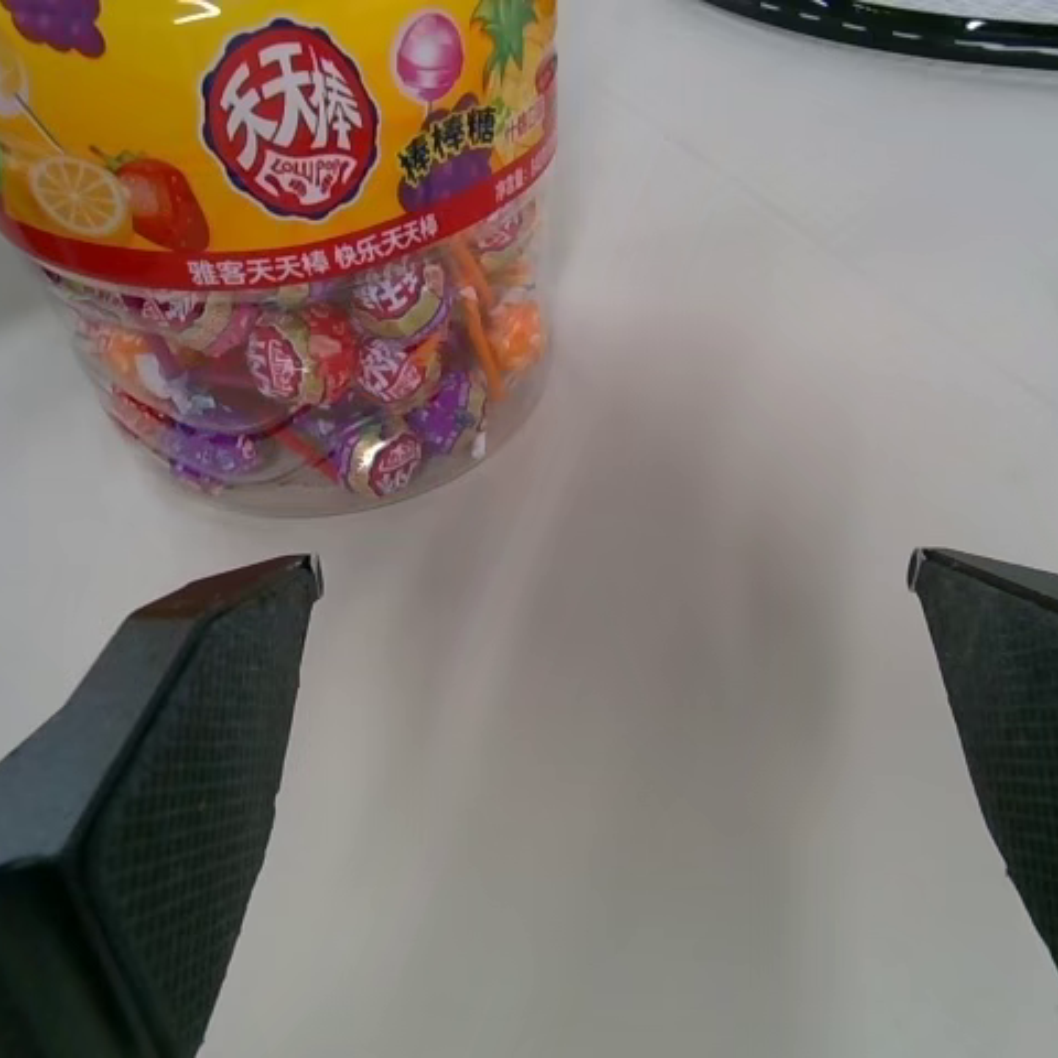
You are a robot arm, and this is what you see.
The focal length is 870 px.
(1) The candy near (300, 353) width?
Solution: 2.4 cm
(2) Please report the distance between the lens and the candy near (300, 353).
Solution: 20.0 cm
